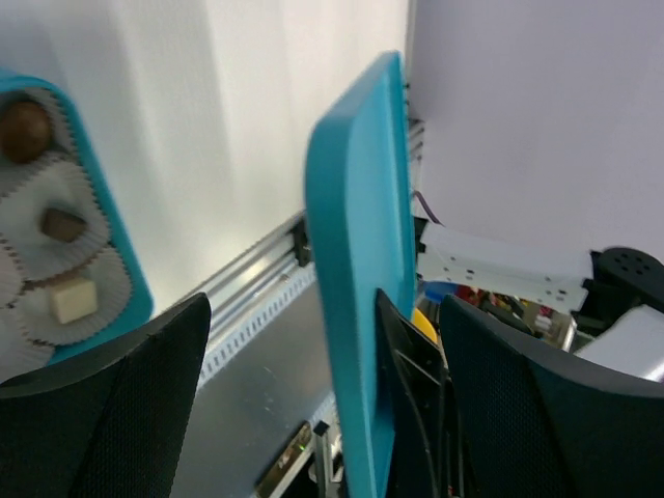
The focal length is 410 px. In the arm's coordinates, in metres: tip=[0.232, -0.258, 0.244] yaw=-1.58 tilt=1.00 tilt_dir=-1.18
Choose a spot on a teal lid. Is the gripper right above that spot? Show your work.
Teal lid: at (339, 170)
Spot straight below the gripper: (45, 180)
Error right in the image ~ -0.009 m, after correcting for the viewing angle (in raw pixels, the point is right of the landing spot)
Error up in the image ~ 0.055 m
Image right, in the arm's axes = (cos(yaw), sin(yaw)) = (cos(-1.58), sin(-1.58)) = (-0.009, -1.000)
Image up, in the arm's axes = (-sin(yaw), cos(yaw)) = (1.000, -0.009)
Move = error right * image right + error up * image up = -0.009 * (-0.009, -1.000) + 0.055 * (1.000, -0.009) = (0.055, 0.009) m
Target = tip + move = (0.232, -0.258) + (0.055, 0.009) = (0.287, -0.249) m
Distance to move = sqrt(0.055**2 + 0.009**2) = 0.056 m
Lined up (within 0.02 m)? 0.056 >= 0.02, so no
